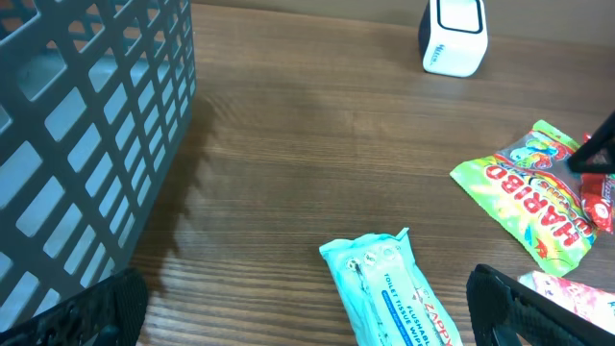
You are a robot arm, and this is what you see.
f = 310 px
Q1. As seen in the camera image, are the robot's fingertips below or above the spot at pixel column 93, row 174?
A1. The robot's fingertips appear below the spot at pixel column 93, row 174 in the camera image.

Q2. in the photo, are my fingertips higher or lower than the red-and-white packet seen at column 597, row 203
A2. In the photo, the fingertips appear lower than the red-and-white packet seen at column 597, row 203.

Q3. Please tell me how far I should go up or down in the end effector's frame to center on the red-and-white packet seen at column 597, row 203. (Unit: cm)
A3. Go 9.6 centimetres down.

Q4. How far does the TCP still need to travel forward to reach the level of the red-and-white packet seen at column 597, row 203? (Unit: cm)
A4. Around 20.3 centimetres to go.

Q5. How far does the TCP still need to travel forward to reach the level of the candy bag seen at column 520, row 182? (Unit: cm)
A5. Around 23.2 centimetres to go.

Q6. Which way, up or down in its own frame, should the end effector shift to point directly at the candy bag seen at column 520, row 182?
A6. The gripper should go down.

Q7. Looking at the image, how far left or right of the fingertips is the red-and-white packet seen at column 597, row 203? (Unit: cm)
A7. 29.9 centimetres right, more or less.

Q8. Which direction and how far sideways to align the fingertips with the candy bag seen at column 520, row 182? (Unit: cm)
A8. 23.3 centimetres right or so.

